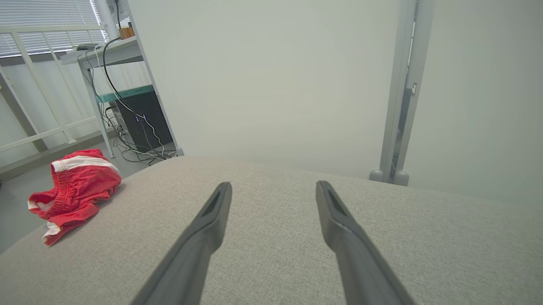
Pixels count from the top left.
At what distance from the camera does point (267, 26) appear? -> 620 mm
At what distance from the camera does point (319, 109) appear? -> 665 mm
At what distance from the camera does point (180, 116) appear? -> 1001 mm
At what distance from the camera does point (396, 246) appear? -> 256 mm
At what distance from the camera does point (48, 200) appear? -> 385 mm
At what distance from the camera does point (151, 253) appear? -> 299 mm
